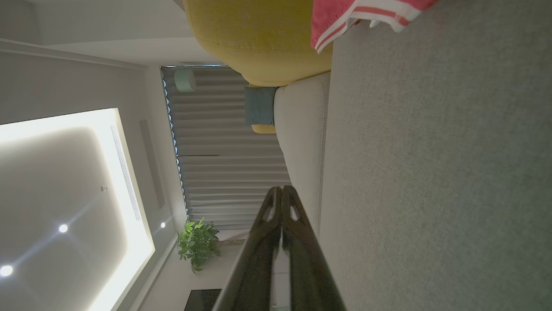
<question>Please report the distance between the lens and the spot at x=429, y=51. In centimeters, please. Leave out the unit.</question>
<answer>15.0</answer>
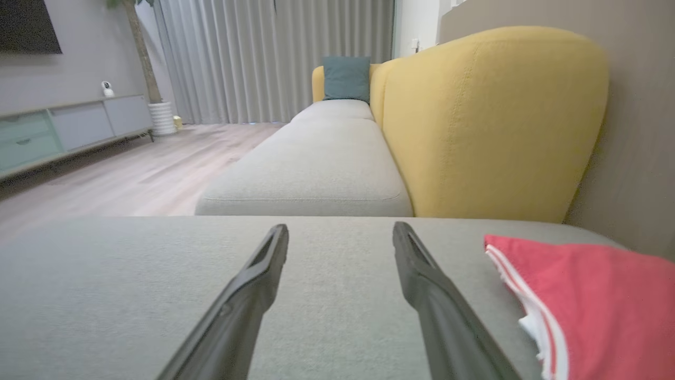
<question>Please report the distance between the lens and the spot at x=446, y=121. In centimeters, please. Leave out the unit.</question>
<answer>51.7</answer>
